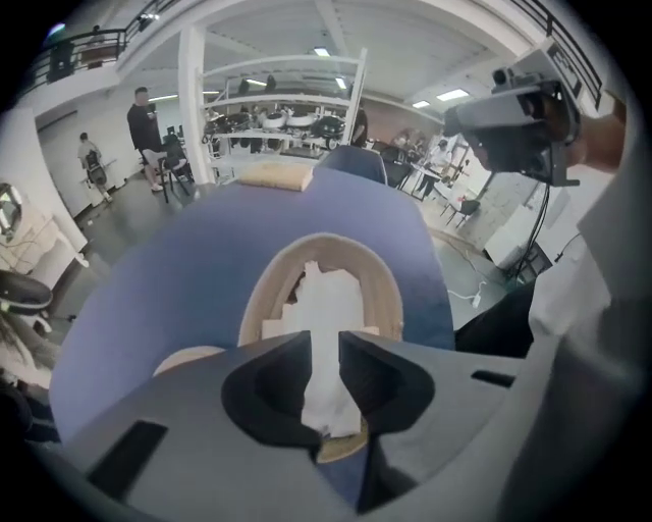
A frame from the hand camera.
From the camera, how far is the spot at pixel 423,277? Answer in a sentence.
By my estimate, the spot at pixel 423,277 is 29.9cm from the camera.
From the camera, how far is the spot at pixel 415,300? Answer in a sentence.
By my estimate, the spot at pixel 415,300 is 25.8cm from the camera.
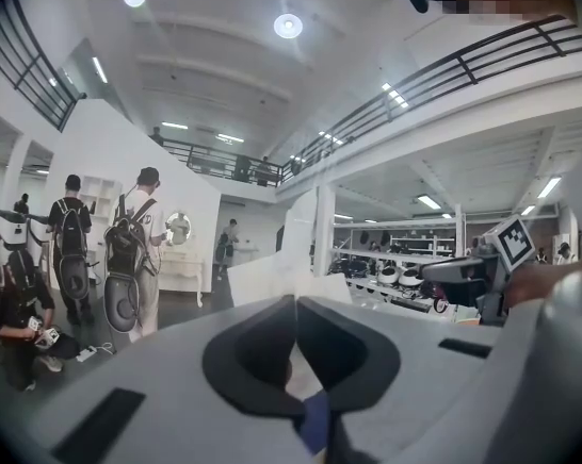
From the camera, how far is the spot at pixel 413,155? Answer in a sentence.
By my estimate, the spot at pixel 413,155 is 159.1cm from the camera.
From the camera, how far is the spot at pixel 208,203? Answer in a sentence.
By my estimate, the spot at pixel 208,203 is 285.7cm from the camera.
